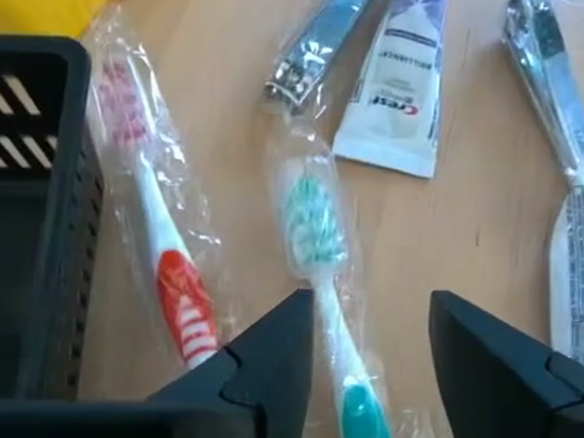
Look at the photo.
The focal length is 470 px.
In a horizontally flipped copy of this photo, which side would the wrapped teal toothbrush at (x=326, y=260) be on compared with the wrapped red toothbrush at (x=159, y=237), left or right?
Left.

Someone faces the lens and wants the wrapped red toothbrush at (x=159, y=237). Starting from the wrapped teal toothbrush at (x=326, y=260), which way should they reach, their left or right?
Right.

